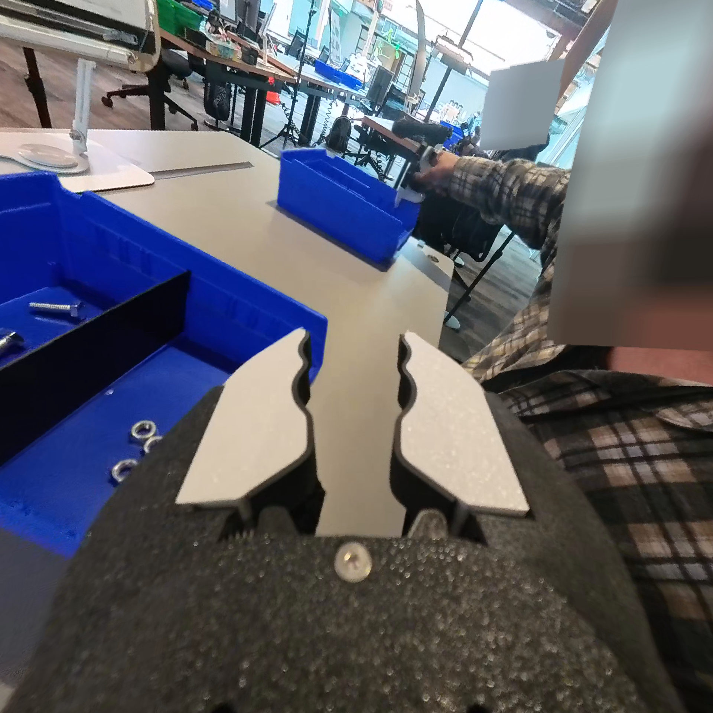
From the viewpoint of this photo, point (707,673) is 16.8 cm away.
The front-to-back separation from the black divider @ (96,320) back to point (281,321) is 7.5 cm.
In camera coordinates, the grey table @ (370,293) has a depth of 55.1 cm.
